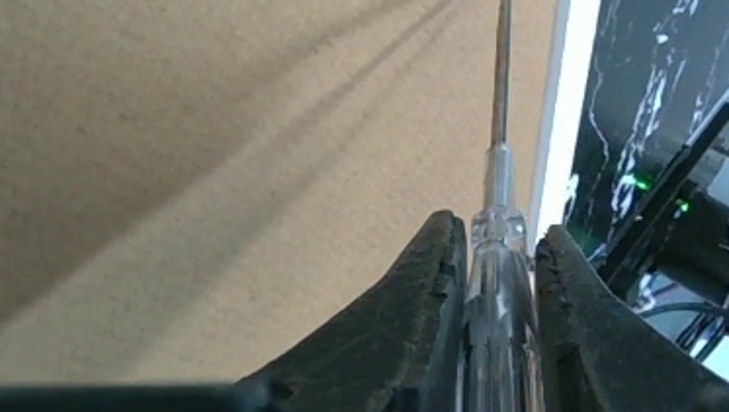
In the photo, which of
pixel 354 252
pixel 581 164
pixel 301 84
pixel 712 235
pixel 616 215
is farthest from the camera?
pixel 712 235

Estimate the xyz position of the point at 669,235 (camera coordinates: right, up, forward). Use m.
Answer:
(0.195, -0.020, 0.522)

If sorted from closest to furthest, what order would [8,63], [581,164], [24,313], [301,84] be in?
[8,63] < [24,313] < [301,84] < [581,164]

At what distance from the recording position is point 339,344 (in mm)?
89

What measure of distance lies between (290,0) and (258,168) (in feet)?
0.110

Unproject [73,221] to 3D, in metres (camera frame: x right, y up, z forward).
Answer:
(-0.043, -0.002, 0.137)

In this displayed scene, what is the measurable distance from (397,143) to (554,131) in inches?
2.97

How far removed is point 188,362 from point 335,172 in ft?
0.155

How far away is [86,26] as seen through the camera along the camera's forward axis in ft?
0.392

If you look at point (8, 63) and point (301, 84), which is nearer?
point (8, 63)

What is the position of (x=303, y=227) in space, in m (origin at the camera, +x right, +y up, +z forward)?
(-0.012, -0.004, 0.185)

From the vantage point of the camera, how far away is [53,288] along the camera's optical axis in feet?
0.462

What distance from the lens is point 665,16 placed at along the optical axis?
365mm

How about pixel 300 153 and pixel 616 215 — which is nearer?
pixel 300 153

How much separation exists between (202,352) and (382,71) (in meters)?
0.067

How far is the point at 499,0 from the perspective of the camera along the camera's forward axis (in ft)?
0.655

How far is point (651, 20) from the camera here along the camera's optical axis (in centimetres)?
35.2

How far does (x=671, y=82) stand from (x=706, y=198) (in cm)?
13.3

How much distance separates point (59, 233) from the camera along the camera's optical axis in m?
0.136

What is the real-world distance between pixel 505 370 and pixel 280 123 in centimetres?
7.0

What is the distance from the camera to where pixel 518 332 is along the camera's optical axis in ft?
0.384

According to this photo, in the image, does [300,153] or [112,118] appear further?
[300,153]

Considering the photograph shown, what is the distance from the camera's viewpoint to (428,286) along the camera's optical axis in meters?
0.105
